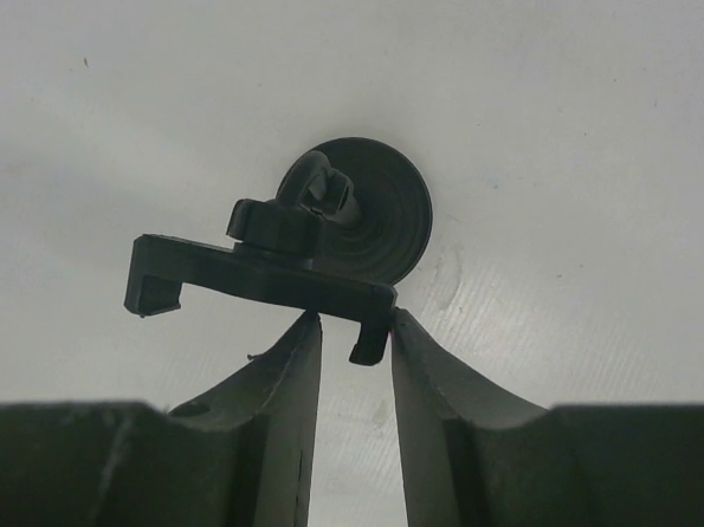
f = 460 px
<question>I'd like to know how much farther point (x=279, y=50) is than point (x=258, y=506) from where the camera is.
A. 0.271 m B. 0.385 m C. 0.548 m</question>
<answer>A</answer>
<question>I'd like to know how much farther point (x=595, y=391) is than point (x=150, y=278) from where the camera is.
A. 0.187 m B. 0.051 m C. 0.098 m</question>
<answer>A</answer>
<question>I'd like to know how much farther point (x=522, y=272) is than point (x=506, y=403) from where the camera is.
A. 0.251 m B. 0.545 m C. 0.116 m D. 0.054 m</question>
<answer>A</answer>
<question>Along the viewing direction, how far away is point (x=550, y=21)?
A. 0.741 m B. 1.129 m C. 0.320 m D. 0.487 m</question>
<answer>C</answer>
